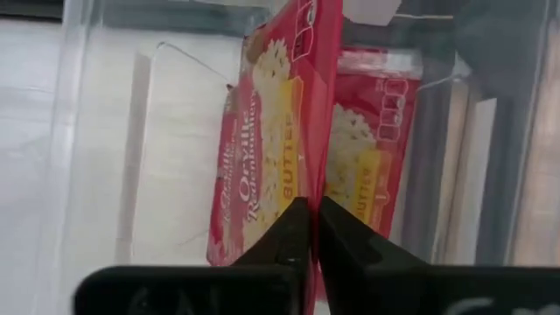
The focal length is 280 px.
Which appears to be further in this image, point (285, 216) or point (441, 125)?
point (441, 125)

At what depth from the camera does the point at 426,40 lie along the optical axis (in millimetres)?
238

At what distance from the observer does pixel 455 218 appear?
0.239 m

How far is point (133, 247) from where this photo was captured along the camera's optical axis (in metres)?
0.260

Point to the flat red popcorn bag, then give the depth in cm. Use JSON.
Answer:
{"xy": [278, 141], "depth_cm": 12.9}

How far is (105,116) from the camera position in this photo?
0.261 meters

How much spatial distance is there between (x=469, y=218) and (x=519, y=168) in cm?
5.9

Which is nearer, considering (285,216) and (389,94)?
(285,216)

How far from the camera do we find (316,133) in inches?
4.09

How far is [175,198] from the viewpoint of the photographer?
0.257 m

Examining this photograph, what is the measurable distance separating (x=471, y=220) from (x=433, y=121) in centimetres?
9.1

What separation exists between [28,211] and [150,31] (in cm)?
20.7

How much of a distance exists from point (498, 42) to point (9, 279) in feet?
1.621

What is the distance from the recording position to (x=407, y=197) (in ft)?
0.789

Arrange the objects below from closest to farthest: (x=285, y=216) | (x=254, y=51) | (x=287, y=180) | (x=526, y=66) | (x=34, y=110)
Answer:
(x=285, y=216)
(x=287, y=180)
(x=254, y=51)
(x=526, y=66)
(x=34, y=110)

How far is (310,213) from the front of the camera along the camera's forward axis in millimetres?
93

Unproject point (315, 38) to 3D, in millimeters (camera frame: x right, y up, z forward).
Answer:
(13, 47, 110)

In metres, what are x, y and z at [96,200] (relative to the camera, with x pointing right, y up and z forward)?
(-0.173, -0.039, 0.263)
